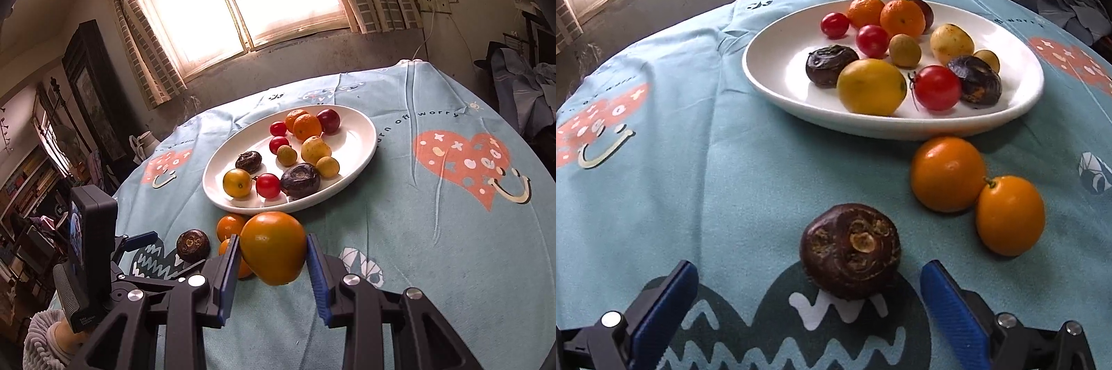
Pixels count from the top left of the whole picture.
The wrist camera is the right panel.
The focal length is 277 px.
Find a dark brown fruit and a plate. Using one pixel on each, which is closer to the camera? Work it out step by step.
Dark brown fruit: at (850, 250), depth ≈ 10.6 cm
Plate: at (781, 78), depth ≈ 21.1 cm
Depths: 10.6 < 21.1
Closer to the camera: dark brown fruit
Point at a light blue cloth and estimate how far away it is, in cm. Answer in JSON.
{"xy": [673, 177], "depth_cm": 17.3}
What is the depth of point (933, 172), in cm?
11.6
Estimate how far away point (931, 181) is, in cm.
11.7
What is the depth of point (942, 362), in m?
0.09
